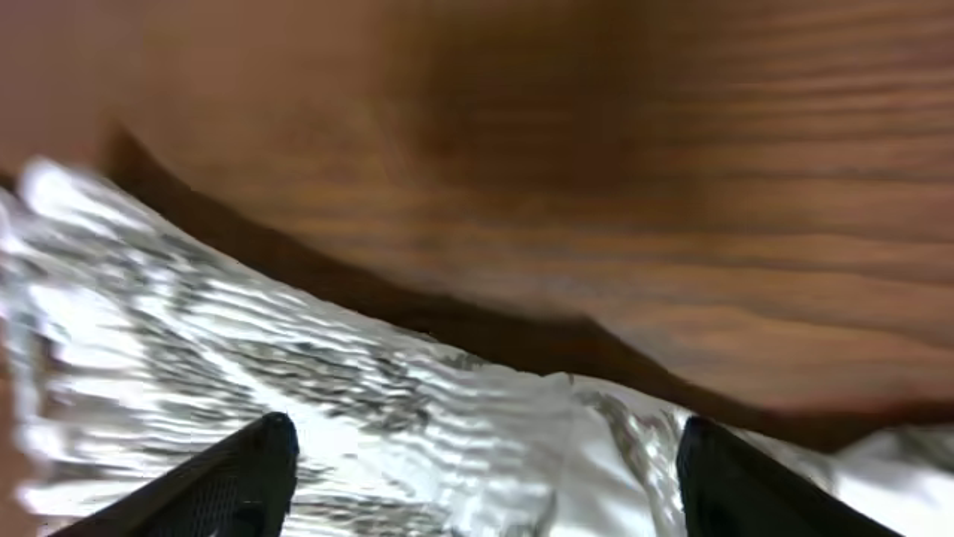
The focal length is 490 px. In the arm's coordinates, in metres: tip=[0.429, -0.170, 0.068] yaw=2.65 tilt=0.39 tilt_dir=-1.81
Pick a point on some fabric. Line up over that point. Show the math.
Fabric: at (462, 418)
Going straight down, the gripper lands at: (499, 346)
Offset right in the image ≈ -0.009 m
Offset up in the image ≈ -0.016 m
Image right, in the arm's axes = (cos(yaw), sin(yaw)) = (cos(2.65), sin(2.65)) = (-0.882, 0.472)
Image up, in the arm's axes = (-sin(yaw), cos(yaw)) = (-0.472, -0.882)
Move = offset right × image right + offset up × image up = -0.009 × (-0.882, 0.472) + (-0.016) × (-0.472, -0.882) = (0.015, 0.010) m
Target = tip + move = (0.429, -0.170) + (0.015, 0.010) = (0.444, -0.160) m
Length of the move = √(0.015² + 0.010²) = 0.018 m
Lined up before moving (within 0.02 m)? 0.018 < 0.02, so yes
